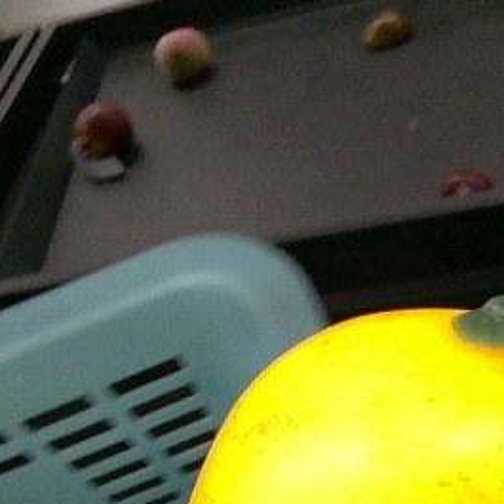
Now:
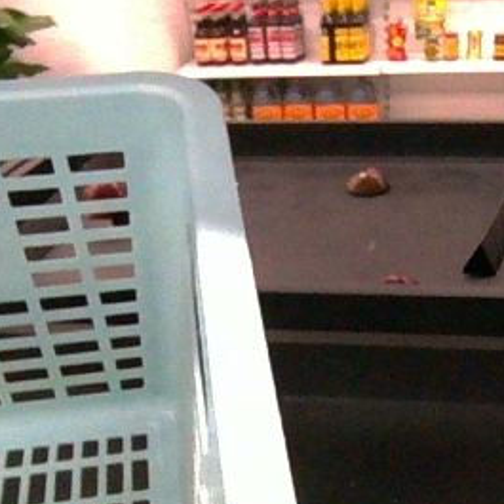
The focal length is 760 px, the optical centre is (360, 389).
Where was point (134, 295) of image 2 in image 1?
hidden
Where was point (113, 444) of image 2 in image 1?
out of view
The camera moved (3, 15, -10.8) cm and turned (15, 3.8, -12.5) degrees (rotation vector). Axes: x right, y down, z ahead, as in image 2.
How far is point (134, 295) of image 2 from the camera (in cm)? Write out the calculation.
In image 1: hidden, so can't triangulate
Depth by eye ~ 41.1 cm
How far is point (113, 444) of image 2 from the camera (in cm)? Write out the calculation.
In image 1: out of view, so can't triangulate
Depth by eye ~ 43.9 cm
